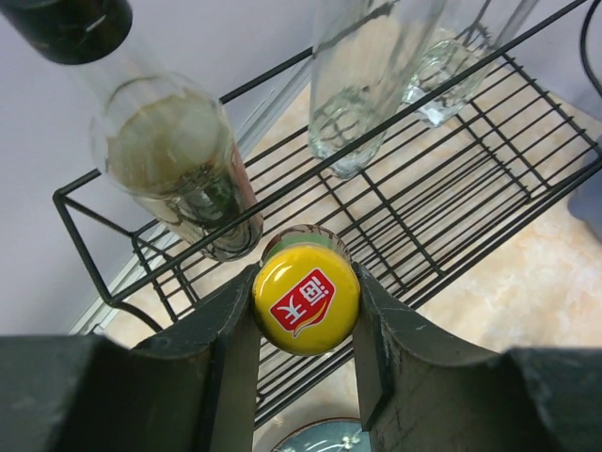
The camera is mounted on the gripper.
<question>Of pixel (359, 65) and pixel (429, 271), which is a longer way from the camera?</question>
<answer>pixel (429, 271)</answer>
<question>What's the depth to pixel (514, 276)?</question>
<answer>46.5 centimeters</answer>
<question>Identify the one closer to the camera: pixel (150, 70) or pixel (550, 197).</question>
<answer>pixel (150, 70)</answer>
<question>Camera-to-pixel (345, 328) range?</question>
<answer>11.1 centimeters</answer>
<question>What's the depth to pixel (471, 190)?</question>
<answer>49.0 centimeters</answer>
